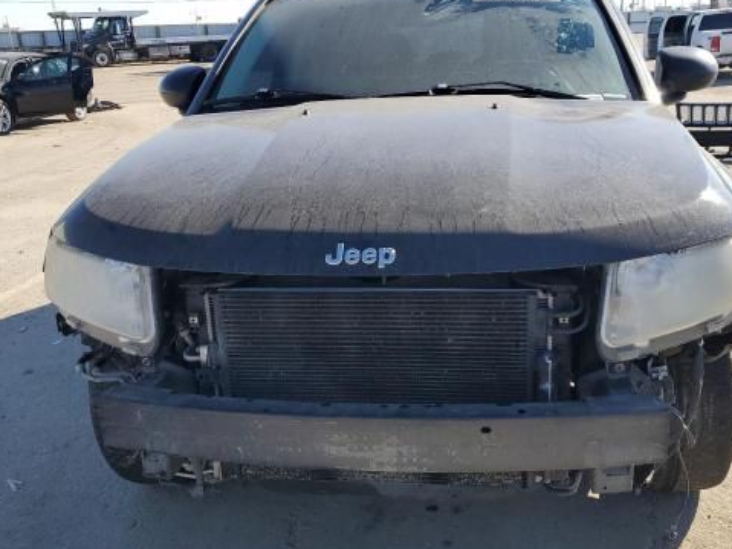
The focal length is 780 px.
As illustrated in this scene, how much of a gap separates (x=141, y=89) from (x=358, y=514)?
26.9 meters

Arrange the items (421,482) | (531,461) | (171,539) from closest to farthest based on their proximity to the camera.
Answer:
1. (531,461)
2. (421,482)
3. (171,539)

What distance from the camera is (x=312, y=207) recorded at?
7.05 feet

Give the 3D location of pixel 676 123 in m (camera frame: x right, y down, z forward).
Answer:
(1.08, -0.53, 2.68)

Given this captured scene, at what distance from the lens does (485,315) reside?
2179 millimetres

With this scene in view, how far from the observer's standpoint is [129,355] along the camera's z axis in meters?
2.52

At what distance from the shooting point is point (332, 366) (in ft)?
7.53

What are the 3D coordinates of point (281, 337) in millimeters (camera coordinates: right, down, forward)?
(-247, 186, 2317)

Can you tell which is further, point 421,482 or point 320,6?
point 320,6

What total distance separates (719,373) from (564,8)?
1.80 metres

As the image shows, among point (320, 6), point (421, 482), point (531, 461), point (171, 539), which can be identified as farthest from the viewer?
point (320, 6)

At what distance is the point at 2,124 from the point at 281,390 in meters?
15.8

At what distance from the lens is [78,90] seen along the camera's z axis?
18.0m

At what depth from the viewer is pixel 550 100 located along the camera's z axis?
9.82 ft

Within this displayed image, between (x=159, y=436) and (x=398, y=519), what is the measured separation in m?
1.05

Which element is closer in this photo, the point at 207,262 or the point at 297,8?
the point at 207,262

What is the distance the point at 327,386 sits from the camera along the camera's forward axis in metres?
2.32

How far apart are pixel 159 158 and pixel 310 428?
1.16 meters

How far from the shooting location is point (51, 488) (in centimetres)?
321

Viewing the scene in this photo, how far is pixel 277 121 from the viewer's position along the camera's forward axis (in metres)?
2.90

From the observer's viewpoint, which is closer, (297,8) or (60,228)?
(60,228)

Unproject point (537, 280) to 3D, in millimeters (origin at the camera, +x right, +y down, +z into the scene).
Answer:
(480, 17, 2164)

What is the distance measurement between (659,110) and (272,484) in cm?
205
